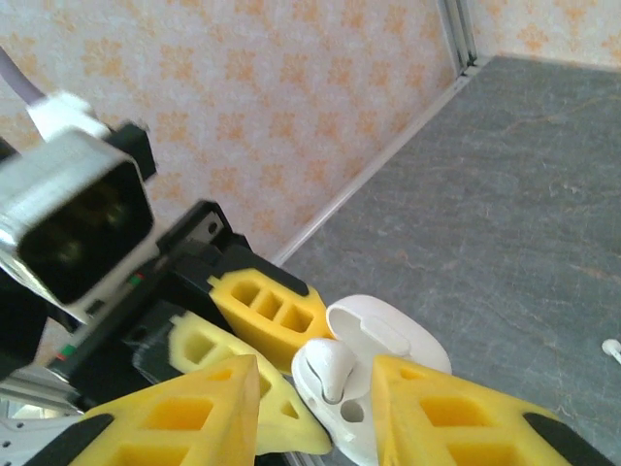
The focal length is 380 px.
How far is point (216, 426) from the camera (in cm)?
6.1
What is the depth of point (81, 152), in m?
0.110
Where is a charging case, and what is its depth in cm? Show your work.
Position in the image: (370, 325)
Opposite edges: (322, 423), (407, 317)
Apparent size = sqrt((407 - 322)^2 + (423 - 317)^2) = 136 px
Real size ≈ 4.2 cm
Distance from the camera = focal length * real size / apparent size = 380 * 4.2 / 136 = 11.7 cm
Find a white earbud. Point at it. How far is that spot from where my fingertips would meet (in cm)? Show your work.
Where the fingertips would meet: pixel (315, 372), depth ≈ 9.3 cm
White earbud: pixel (331, 359), depth ≈ 12.0 cm
Ahead = object depth - fingertip depth = 12.0 - 9.3 = 2.7 cm
Right of the fingertips ≈ 0.5 cm
Down from the fingertips ≈ 0.6 cm
Straight-line distance = sqrt(ahead^2 + right^2 + down^2) = sqrt(2.7^2 + 0.5^2 + 0.6^2) = 2.8 cm
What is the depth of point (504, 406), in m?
0.066
